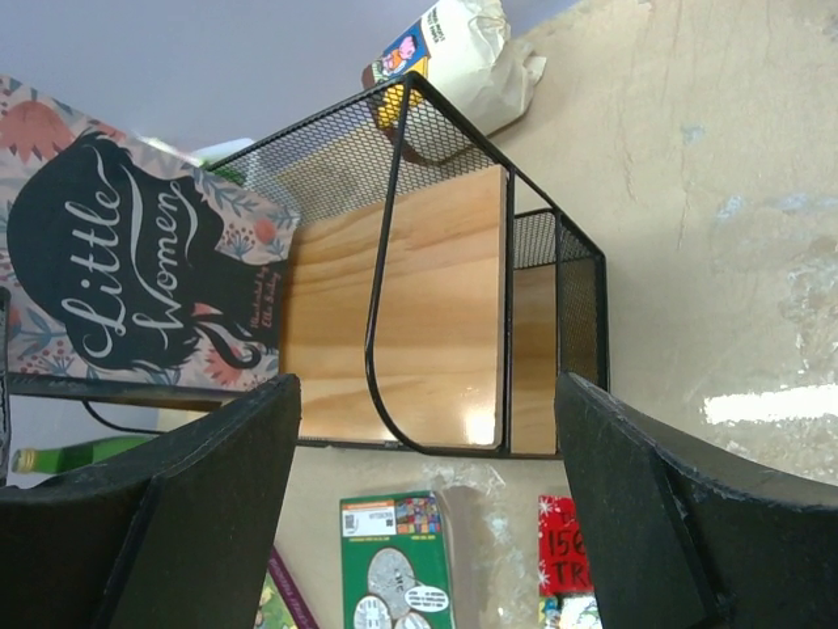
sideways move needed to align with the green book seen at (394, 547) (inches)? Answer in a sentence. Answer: For the fingers to line up with the green book seen at (394, 547), the hand should shift 1.1 inches to the left.
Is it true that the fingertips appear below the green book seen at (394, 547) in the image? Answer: No.
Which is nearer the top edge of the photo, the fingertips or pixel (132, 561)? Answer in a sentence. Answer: The fingertips are closer to the top edge than pixel (132, 561).
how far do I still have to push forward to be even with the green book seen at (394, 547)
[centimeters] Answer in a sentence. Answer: Along the gripper's pointing direction, the green book seen at (394, 547) lies ahead of the fingertips by 5.1 centimeters.
